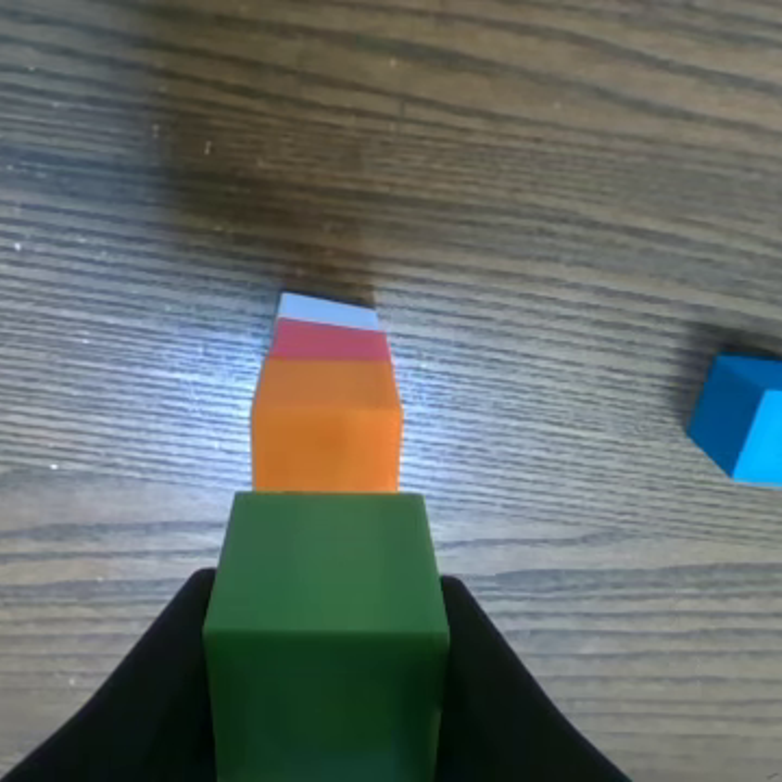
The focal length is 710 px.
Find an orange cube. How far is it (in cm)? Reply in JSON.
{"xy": [326, 431], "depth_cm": 11.8}
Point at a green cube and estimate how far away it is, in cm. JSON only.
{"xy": [326, 631], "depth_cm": 7.3}
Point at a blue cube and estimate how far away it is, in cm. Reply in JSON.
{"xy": [774, 418], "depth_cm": 17.5}
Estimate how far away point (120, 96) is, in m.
0.173
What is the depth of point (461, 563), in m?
0.223
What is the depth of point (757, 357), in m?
0.196
